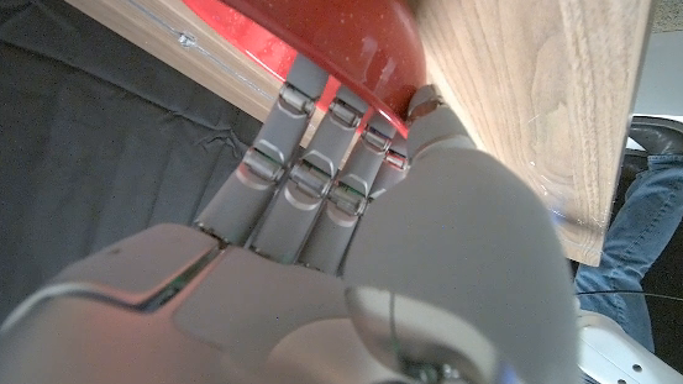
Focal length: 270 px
Camera-to-point (45, 104) range?
Answer: 51.5cm.
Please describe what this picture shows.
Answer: A grey robotic hand reaches towards a glossy, rounded object beside pieces of pale wood, with dark fabric on one side and part of a person in jeans on the other.
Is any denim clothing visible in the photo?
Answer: Yes, it is.
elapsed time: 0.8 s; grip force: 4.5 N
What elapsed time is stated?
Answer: The stated elapsed time is 0.8 s.
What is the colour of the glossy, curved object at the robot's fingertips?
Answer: Red.
Camera-to-point (82, 222) range?
Answer: 58.5cm.
Checking: how far is the point at (524, 79) from my camera right now?
Answer: 18.2cm.
